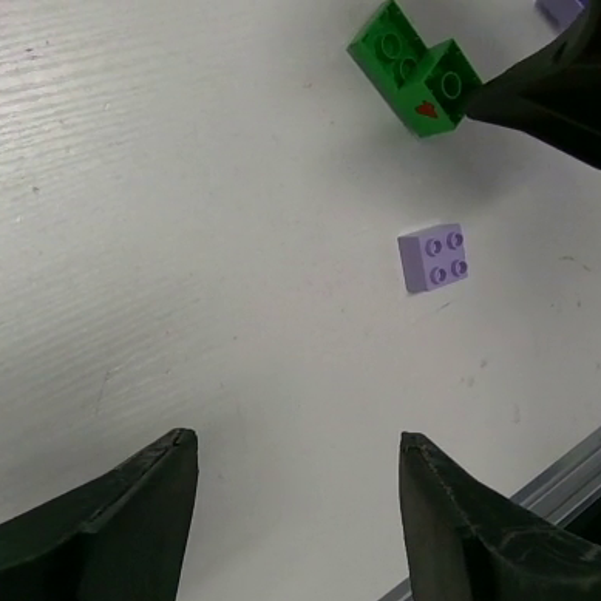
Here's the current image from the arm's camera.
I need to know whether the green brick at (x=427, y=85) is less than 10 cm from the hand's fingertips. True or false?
False.
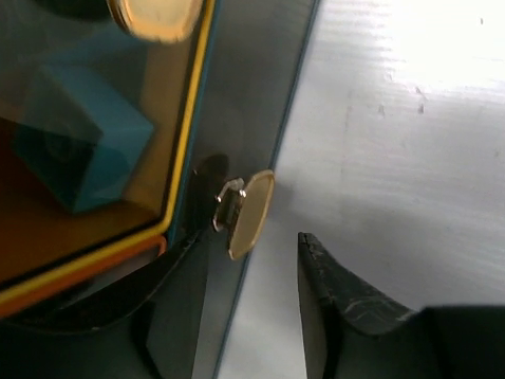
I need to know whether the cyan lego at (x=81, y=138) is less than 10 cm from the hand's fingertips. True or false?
True.
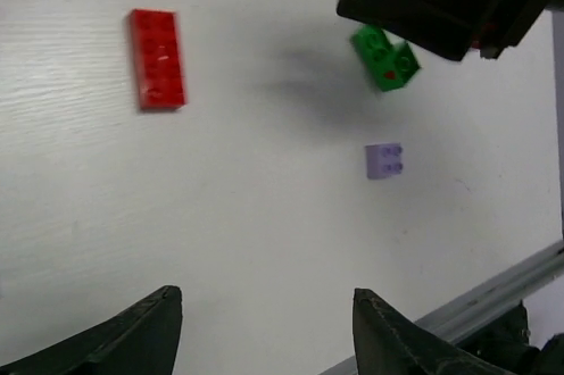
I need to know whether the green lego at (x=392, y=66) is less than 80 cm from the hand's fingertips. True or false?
True.
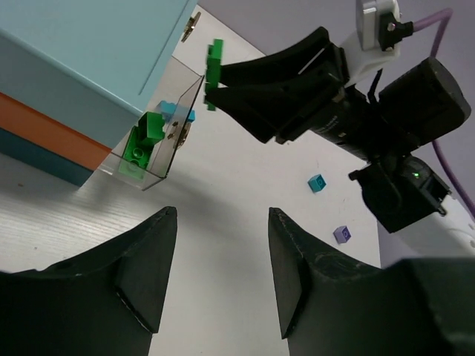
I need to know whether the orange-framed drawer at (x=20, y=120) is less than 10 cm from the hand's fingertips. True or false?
False.
